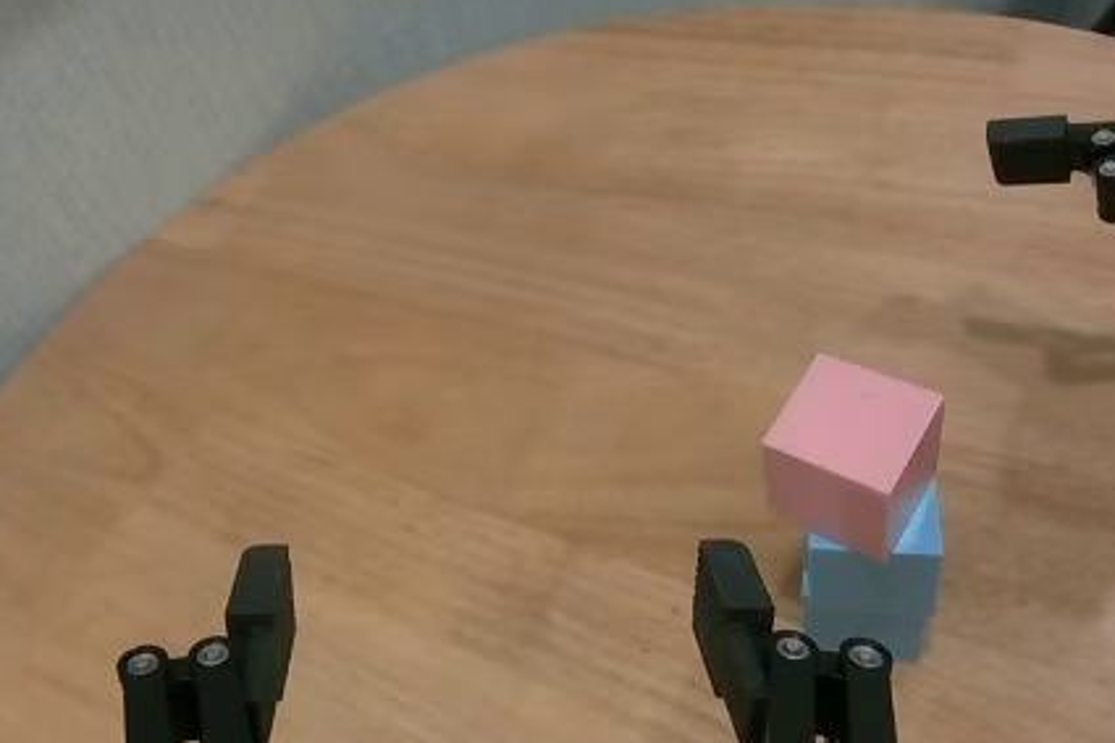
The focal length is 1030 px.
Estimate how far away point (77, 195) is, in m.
0.48
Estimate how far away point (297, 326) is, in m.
0.44
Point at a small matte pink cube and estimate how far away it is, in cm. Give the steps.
Pixel: (851, 450)
Endpoints: (815, 531), (887, 377)
Size in pixels = sqrt((887 - 815)**2 + (531 - 377)**2) = 170 px
Actual size ~ 4.0 cm
Distance from the camera = focal length * actual size / size in pixels = 1030 * 4.0 / 170 = 24.2 cm
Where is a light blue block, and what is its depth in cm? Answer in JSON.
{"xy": [840, 581], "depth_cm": 25.6}
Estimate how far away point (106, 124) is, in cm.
47.8
